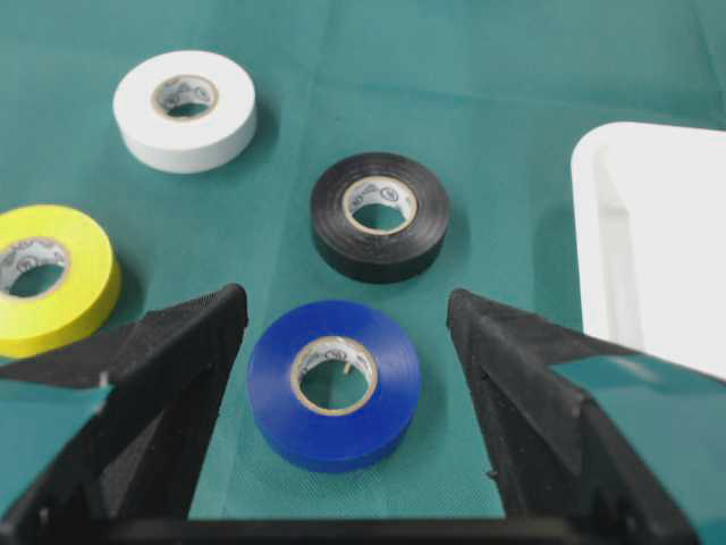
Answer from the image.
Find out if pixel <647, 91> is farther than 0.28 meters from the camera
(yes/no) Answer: Yes
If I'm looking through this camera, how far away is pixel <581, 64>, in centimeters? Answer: 45.3 centimeters
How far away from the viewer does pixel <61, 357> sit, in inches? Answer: 4.1 inches
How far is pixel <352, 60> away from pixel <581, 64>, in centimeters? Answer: 14.1 centimeters
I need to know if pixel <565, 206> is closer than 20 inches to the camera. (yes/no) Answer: Yes
